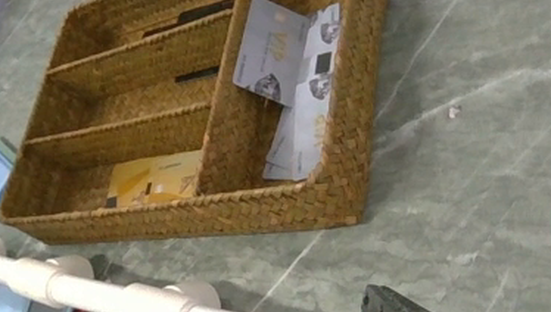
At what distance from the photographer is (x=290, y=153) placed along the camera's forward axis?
0.493m

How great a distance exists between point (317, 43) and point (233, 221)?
0.169 m

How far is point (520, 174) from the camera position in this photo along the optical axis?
1.307 ft

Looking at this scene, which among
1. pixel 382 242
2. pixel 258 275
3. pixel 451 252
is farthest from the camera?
pixel 258 275

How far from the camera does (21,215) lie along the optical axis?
0.600 meters

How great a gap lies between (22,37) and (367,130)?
2.001 ft

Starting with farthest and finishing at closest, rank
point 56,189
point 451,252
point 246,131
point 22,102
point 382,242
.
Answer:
point 22,102
point 56,189
point 246,131
point 382,242
point 451,252

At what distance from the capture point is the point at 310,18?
1.832ft

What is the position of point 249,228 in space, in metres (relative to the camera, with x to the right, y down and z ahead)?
(-0.020, 0.054, 0.466)

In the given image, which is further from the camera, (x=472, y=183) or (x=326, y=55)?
(x=326, y=55)

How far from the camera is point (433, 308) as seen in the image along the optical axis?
385mm

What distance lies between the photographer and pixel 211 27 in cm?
54.2

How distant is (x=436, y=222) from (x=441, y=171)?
0.036 m

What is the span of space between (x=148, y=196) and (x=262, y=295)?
0.161 meters

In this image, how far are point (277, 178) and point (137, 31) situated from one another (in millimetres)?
297

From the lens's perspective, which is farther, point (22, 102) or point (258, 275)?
point (22, 102)

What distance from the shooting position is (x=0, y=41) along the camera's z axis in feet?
2.981

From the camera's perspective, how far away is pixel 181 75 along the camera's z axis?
0.618 m

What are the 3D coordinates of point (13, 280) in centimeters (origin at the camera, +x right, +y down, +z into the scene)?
(-22.7, 10.7, 52.6)

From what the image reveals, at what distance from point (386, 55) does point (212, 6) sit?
0.212m

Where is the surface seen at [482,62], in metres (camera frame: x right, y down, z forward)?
(0.135, -0.061, 0.451)

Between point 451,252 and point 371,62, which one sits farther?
point 371,62

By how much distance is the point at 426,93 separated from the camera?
46.3 cm
